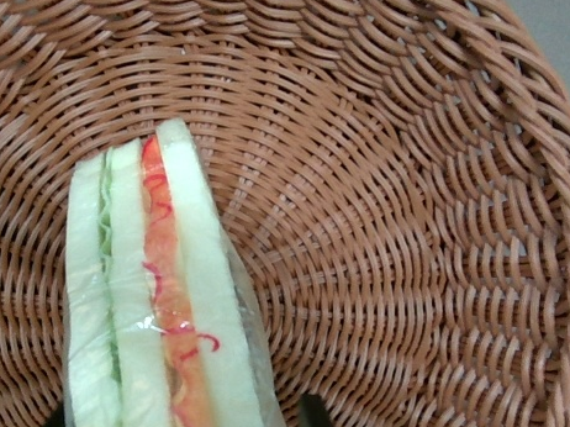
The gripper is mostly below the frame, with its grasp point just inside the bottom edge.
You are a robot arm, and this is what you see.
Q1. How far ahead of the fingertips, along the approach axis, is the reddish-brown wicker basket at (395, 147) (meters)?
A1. approximately 0.048 m

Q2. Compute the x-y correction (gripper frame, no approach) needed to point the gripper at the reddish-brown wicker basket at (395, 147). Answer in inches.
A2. 3.1 in right, 3.6 in up

